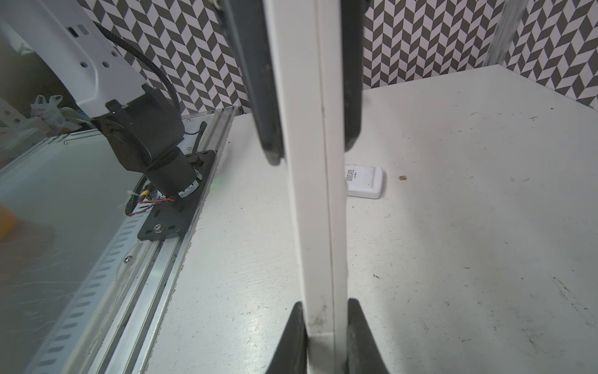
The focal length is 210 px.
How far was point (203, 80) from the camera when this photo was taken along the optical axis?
54.3 centimetres

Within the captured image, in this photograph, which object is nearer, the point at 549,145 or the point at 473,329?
the point at 473,329

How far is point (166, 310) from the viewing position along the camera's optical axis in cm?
24.2

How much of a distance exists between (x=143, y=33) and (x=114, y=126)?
0.37 meters

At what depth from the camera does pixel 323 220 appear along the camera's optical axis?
2.17 inches

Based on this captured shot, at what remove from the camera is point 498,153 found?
1.099 feet

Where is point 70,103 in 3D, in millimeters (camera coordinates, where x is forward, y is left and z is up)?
(242, 287, 102)

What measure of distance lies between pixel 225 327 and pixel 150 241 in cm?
19.6

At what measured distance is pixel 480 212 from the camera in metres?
0.27

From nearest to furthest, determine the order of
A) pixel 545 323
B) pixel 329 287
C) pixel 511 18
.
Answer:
pixel 329 287, pixel 545 323, pixel 511 18

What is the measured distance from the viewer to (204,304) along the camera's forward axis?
0.24 m

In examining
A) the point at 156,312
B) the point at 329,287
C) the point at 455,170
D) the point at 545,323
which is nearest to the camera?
the point at 329,287

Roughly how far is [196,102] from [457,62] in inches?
28.67

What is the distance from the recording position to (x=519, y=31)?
1.677 feet

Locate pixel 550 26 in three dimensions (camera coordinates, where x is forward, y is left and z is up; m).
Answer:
(0.446, -0.491, 0.346)

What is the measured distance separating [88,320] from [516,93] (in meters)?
0.82

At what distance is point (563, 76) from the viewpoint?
1.411 feet

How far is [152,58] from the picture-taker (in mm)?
501

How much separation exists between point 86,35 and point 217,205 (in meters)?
0.23

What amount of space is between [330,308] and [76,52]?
344mm

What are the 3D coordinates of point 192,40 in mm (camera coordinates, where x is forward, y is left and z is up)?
(487, 296, 344)

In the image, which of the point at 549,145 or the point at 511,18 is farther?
the point at 511,18

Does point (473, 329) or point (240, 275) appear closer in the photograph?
point (473, 329)
